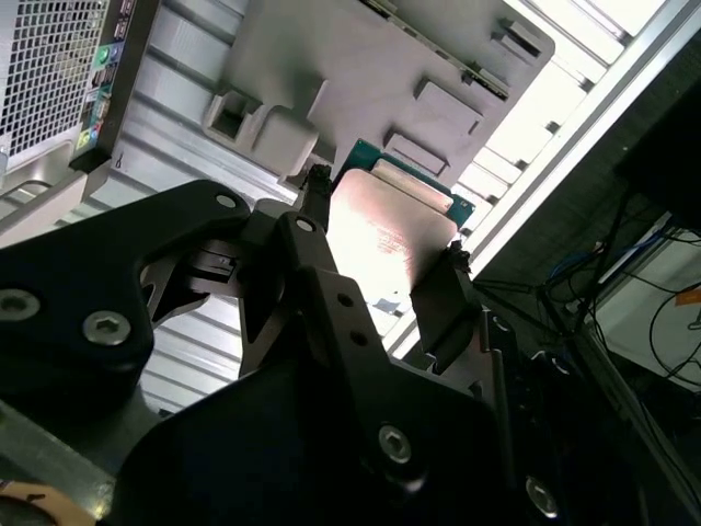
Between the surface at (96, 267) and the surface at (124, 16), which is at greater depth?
The surface at (124, 16)

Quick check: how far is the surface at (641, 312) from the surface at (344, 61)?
About 141.2 cm

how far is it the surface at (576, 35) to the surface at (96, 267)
About 38.3 cm

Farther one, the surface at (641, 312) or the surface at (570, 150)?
The surface at (641, 312)

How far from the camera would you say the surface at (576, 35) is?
About 33.3 cm

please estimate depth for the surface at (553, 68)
About 34.6 cm

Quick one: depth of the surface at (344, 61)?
About 34.1 cm

